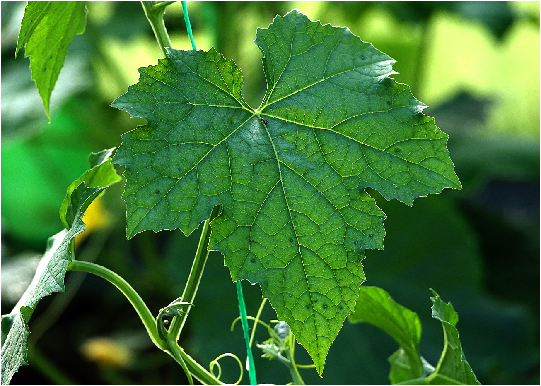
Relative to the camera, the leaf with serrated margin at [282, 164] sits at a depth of 44.4 centimetres.
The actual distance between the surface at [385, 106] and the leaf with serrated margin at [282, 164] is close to 6.7 centimetres.
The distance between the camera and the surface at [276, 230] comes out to 43.4 centimetres.
